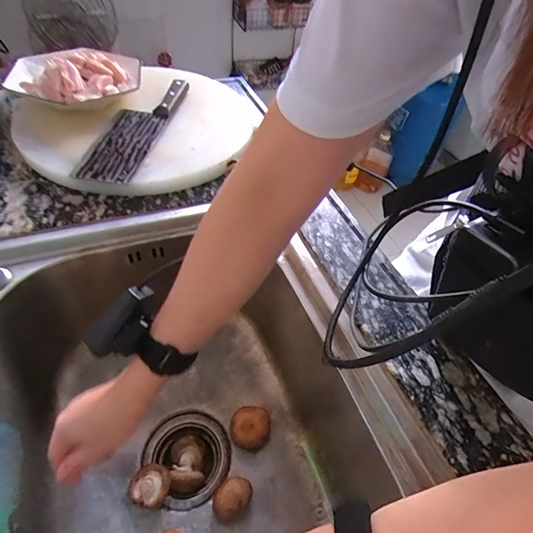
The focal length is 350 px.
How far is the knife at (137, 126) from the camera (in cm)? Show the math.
Opposite edges: (176, 79), (102, 182)
Actual span across the line of sight ≈ 19.7 cm
Span in the image = √((176 - 102)² + (182 - 79)²) = 127 px
Depth = focal length · actual span / span in the image = 350 · 19.7 / 127 = 54.3 cm
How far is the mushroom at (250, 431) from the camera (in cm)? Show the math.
Opposite edges: (250, 405), (250, 451)
Actual span across the line of sight ≈ 6.1 cm
Span in the image = 451 - 405 = 46 px
Depth = focal length · actual span / span in the image = 350 · 6.1 / 46 = 46.4 cm
